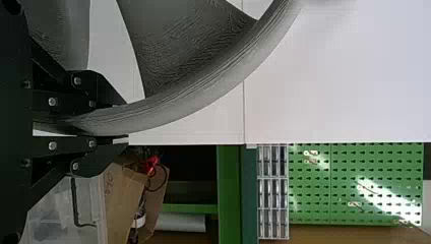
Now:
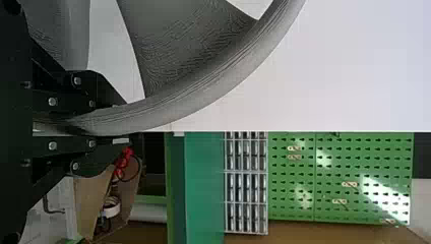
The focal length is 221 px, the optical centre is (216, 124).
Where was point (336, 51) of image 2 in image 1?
[409, 65]
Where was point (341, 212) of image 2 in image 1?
[356, 215]
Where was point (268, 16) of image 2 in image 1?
on the gripper
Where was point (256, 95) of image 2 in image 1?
[332, 106]
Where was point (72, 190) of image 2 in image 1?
[103, 201]
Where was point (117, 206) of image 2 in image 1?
[143, 217]
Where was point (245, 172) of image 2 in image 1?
[266, 178]
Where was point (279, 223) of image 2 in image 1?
[297, 227]
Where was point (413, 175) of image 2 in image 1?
[423, 177]
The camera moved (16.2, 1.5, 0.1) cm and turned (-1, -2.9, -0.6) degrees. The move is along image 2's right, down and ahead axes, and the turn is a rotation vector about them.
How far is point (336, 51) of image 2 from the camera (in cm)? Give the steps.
In image 1: (409, 65)
Lens distortion: small
Corrected for the turn = (409, 65) rotated by (1, 2.9, 0.6) degrees = (431, 60)
Disparity in x = 431 - 336 = 95 px
Pixels from centre = 431 - 216 = 215 px
Depth = (focal length * move right - pixels from centre * move ahead) / disparity = (221 * 16.2 - 215 * 0.1) / 95 = (3580.2 - 21.5) / 95 = 3558.7 / 95 = 37.5 cm
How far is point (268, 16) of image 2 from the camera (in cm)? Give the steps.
In image 1: it moves with the camera, so can't triangulate
Depth ≈ 10.6 cm
